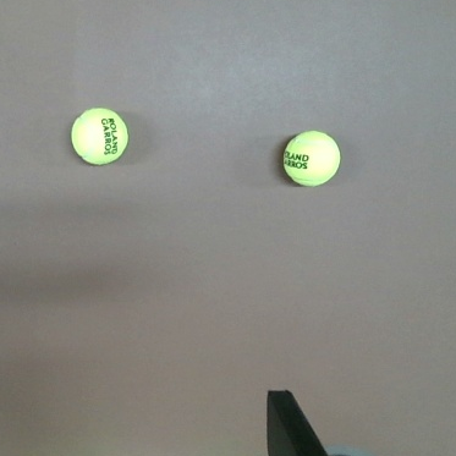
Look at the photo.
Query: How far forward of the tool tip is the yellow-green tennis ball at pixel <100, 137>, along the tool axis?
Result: 17 in
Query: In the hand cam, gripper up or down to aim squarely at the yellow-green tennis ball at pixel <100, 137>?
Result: Up
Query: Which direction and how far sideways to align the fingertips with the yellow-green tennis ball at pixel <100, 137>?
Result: Left by 2 in
